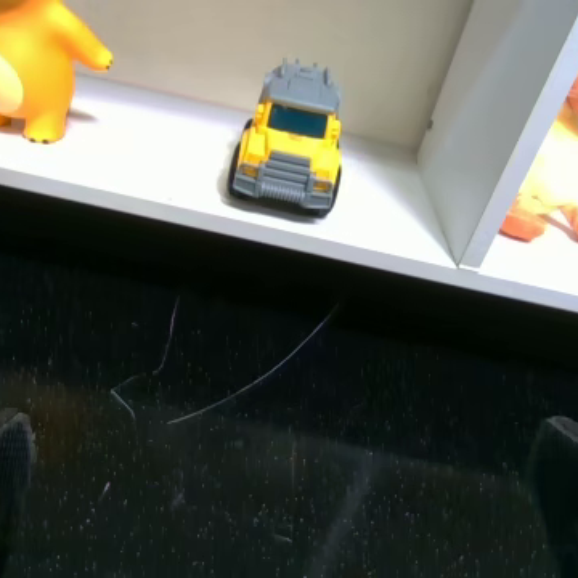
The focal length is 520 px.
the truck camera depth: 0.269 metres
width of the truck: 0.052 metres
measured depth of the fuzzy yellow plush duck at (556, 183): 0.336 metres
